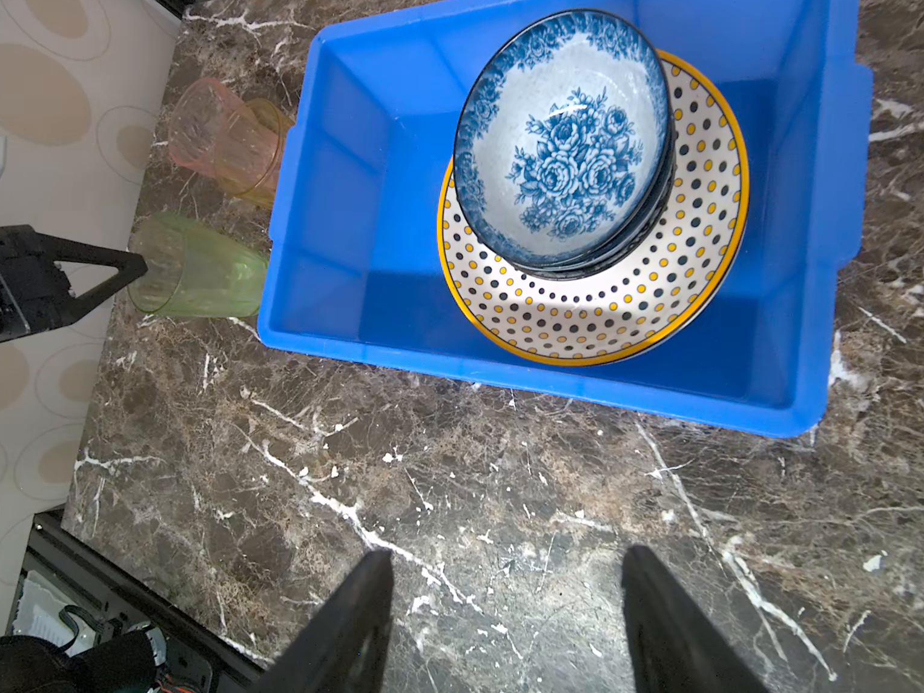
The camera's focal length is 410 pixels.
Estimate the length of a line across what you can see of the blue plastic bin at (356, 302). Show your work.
Actual size ≈ 37.4 cm
Opposite edges: (298, 115), (862, 215)
Apparent size = √((862 - 298)² + (215 - 115)²) = 573 px
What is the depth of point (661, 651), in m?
0.072
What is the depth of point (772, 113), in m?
0.284
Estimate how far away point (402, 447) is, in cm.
36.7
